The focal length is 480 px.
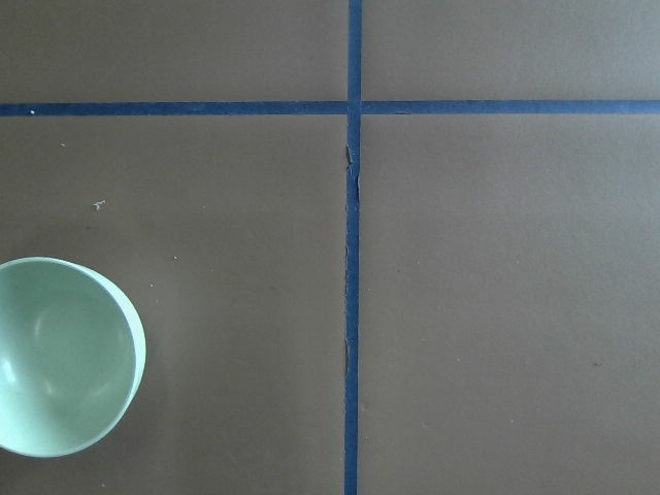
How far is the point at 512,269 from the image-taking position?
0.37m

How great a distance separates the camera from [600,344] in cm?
36.6

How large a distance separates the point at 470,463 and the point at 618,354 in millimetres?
141

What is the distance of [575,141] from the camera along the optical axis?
14.28 inches

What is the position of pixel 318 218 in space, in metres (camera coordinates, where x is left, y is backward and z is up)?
(0.010, -0.371, 0.022)

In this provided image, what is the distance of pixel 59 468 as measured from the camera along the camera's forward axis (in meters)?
0.38

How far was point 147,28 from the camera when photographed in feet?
1.22

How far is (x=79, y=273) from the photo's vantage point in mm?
343

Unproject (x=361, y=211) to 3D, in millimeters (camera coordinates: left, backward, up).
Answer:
(-23, -370, 26)

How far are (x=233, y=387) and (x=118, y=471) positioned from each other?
11.7cm

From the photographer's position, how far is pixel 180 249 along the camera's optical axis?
0.38 meters

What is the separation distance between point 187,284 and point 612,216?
0.33 meters

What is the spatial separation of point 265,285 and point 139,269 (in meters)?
0.10

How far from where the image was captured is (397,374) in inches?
14.65

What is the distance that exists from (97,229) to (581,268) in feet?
1.24

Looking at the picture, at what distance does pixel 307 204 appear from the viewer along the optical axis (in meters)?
0.37

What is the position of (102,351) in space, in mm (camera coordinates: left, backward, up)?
(178, -370, -82)

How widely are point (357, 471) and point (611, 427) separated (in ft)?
0.65
